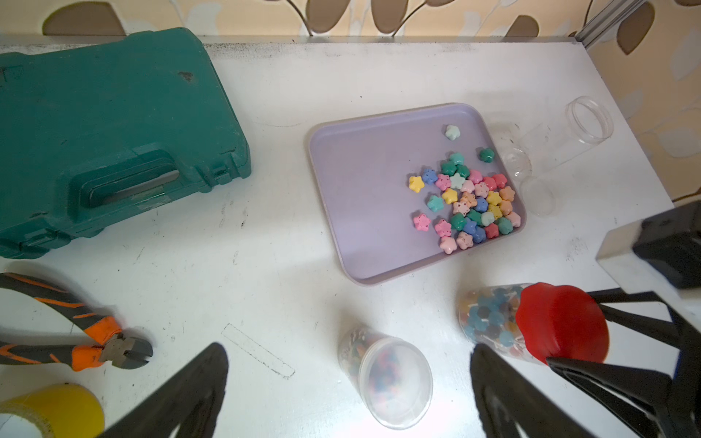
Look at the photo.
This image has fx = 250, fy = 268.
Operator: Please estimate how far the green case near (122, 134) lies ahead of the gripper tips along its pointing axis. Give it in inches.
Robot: Around 7.8 inches forward.
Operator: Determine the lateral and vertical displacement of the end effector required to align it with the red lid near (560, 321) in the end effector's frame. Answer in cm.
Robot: You'd move 17.4 centimetres right and 7.4 centimetres down.
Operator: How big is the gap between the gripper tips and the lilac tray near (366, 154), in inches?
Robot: 12.0 inches away.
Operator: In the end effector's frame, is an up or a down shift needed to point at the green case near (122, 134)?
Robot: The gripper should go up.
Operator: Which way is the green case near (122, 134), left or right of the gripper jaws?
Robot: For the green case near (122, 134), it's left.
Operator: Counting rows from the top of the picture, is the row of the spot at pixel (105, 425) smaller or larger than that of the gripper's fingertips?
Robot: The row number is larger for the spot at pixel (105, 425).
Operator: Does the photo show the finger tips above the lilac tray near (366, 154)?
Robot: No.
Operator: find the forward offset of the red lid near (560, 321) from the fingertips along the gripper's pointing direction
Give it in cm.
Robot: 8.1 centimetres or so.
